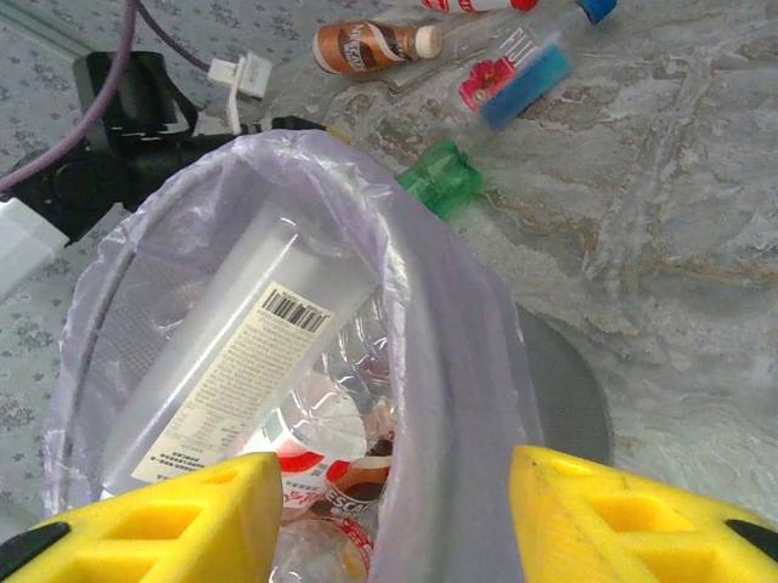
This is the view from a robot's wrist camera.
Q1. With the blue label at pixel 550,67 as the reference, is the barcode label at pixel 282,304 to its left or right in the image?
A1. Left

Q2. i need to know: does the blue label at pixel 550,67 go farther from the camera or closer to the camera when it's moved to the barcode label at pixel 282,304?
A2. Closer

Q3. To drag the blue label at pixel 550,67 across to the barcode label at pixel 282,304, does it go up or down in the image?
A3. Down

